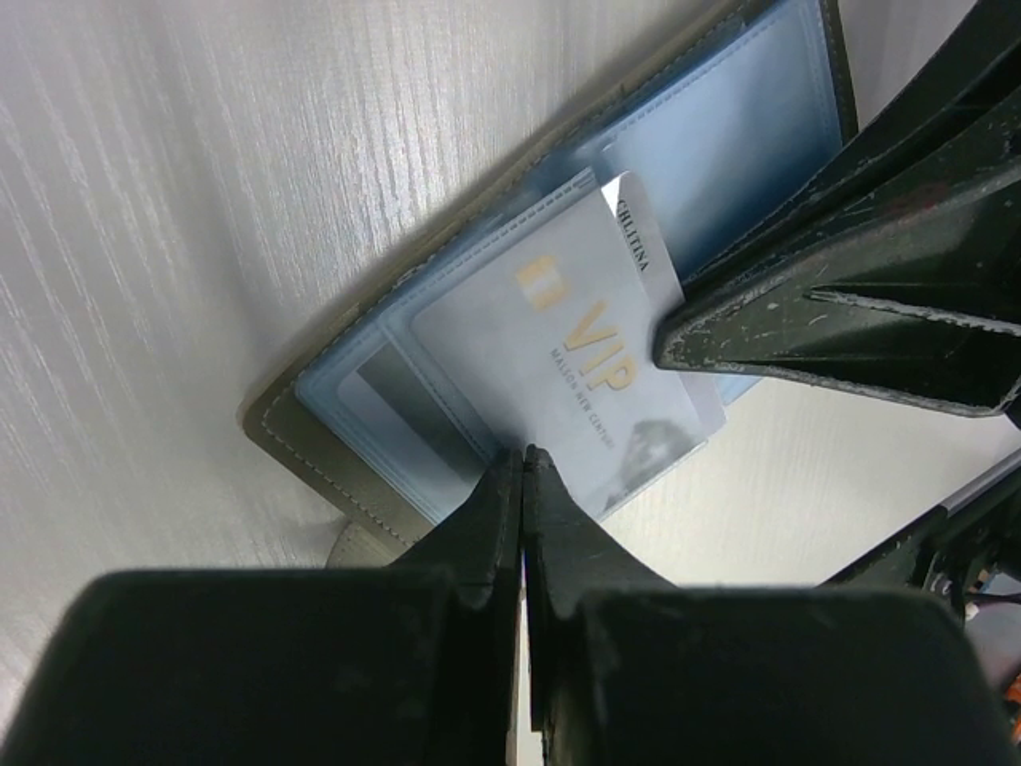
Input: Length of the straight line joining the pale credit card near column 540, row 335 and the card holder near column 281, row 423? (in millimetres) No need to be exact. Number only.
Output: 56
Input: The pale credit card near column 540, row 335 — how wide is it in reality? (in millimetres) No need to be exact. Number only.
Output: 55
